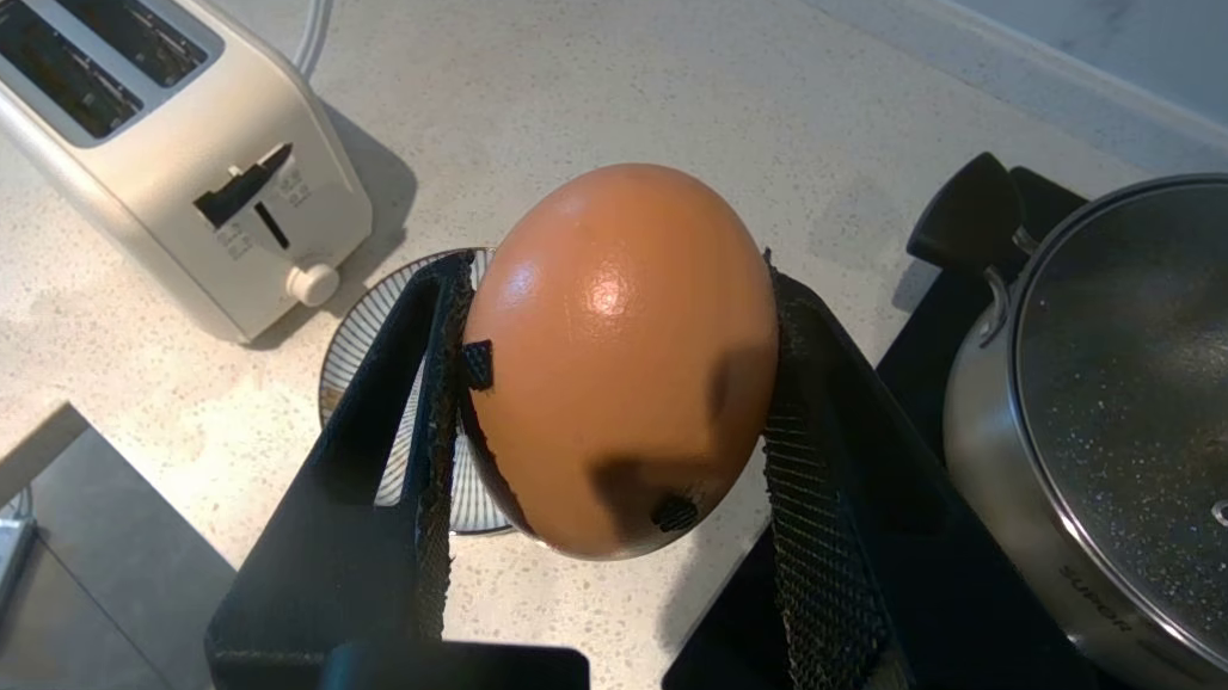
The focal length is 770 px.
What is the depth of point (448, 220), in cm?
54.2
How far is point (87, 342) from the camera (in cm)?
51.0
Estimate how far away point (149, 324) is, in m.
0.515
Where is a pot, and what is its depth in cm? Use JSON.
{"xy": [1144, 455], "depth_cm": 32.5}
